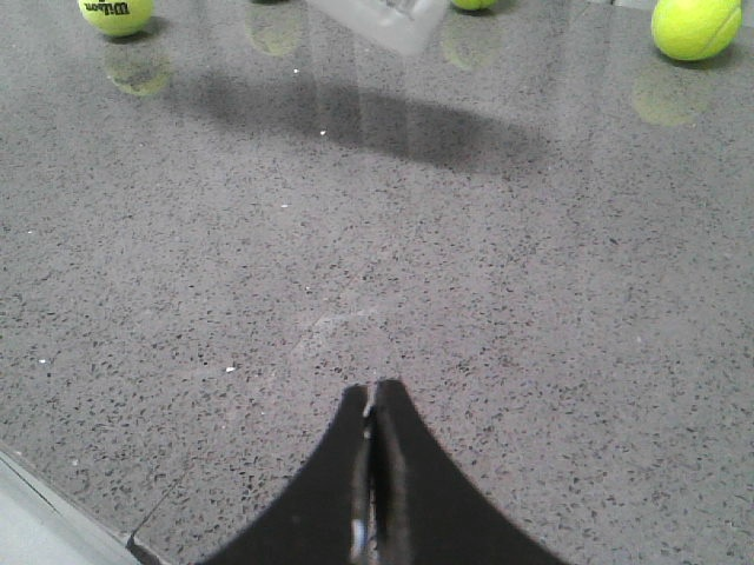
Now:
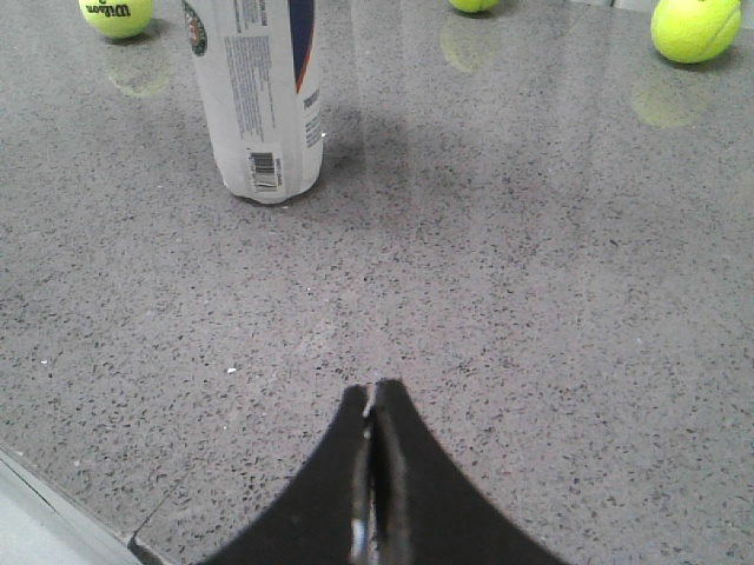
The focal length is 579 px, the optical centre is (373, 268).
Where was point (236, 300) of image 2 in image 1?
[235, 299]
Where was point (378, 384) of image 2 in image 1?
[378, 383]
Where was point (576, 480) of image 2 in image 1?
[576, 480]
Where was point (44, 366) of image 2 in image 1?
[42, 365]
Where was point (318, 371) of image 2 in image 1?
[317, 370]
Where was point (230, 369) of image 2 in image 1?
[229, 368]
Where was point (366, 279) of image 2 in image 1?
[366, 278]
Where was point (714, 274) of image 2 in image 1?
[714, 273]
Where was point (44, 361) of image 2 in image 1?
[42, 361]
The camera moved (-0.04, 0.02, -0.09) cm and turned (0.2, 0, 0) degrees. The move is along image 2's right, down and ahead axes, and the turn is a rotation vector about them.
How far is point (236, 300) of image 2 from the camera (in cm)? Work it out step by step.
Match in image 1: (235, 299)
Lens distortion: small
Corrected for the turn = (235, 299) rotated by (-0.2, 0, 0) degrees = (235, 301)
Shift in x = 235 − 236 = -1 px, too small to triangulate
Estimated depth ≈ 33.3 cm
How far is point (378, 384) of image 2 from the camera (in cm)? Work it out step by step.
Match in image 1: (378, 383)
Lens distortion: small
Corrected for the turn = (378, 383) rotated by (-0.2, 0, 0) degrees = (378, 385)
Shift in y = 385 − 384 = 1 px, too small to triangulate
Estimated depth ≈ 28.6 cm
